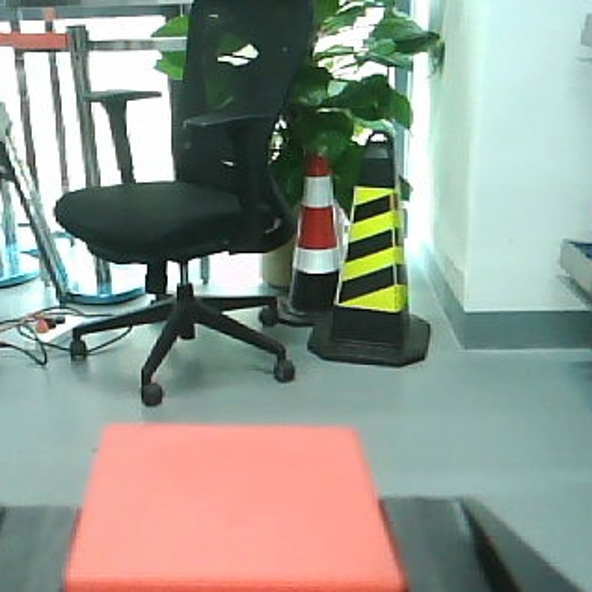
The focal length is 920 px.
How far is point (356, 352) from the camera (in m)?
2.45
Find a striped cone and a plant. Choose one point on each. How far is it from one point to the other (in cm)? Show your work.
Striped cone: pixel (319, 239), depth ≈ 269.9 cm
Plant: pixel (343, 99), depth ≈ 259.8 cm
Gap across the image ≈ 39.1 cm
Depth gap = 269.9 - 259.8 = 10.1 cm
Distance = √(gap across the image² + depth gap²) = √(39.1² + 10.1²) = 40.4 cm
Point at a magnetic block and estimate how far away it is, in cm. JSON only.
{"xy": [237, 579], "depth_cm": 8.2}
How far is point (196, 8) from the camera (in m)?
2.55
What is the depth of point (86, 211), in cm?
234.6
